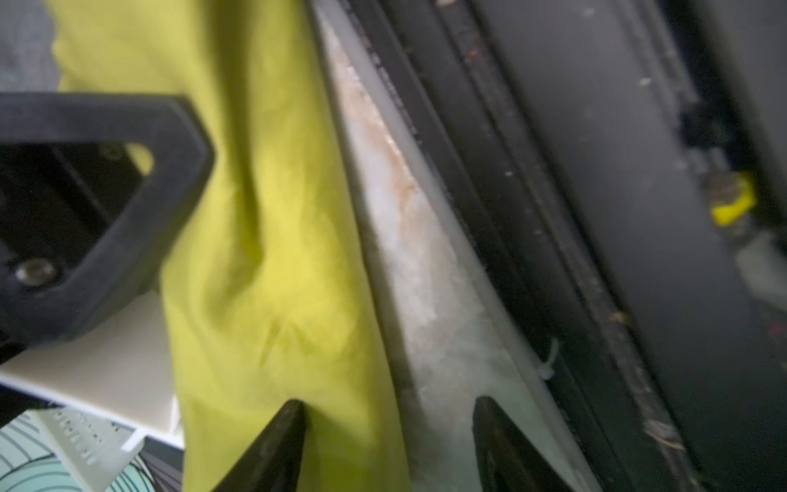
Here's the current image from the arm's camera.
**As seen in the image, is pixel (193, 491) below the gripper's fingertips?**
Yes.

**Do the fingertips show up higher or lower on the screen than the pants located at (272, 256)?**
The fingertips are lower in the image.

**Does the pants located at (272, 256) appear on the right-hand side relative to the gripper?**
No

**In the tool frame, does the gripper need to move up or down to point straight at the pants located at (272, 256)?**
You'd move up.

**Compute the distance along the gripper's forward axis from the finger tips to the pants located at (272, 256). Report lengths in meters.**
Roughly 0.006 meters ahead of the tips.

